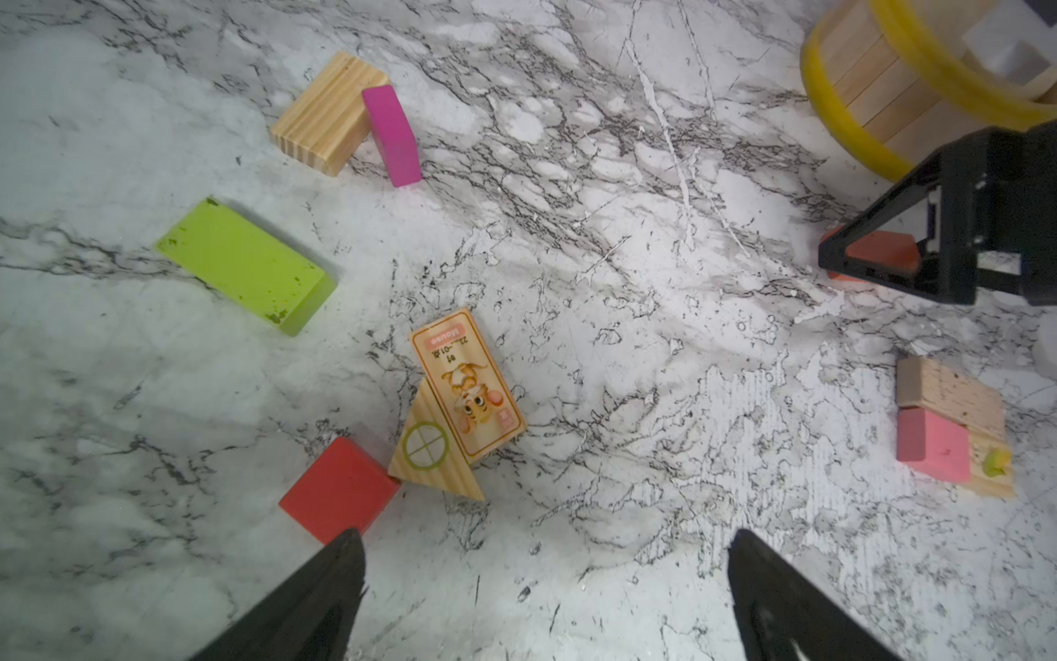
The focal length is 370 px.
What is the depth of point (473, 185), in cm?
20.7
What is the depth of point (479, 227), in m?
0.201
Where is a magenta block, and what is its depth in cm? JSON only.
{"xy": [392, 134], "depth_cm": 17.1}
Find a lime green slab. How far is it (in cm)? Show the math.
Location: (245, 266)
Edges: (226, 296), (267, 232)
Span in pixels = sqrt((267 - 226)^2 + (296 - 232)^2) = 76 px
Real span: about 3.1 cm
Depth = focal length * real span / span in pixels = 370 * 3.1 / 76 = 15.1 cm
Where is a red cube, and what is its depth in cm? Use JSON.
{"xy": [337, 489], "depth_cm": 14.2}
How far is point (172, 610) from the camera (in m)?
0.134
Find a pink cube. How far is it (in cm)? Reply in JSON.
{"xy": [932, 444], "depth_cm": 20.4}
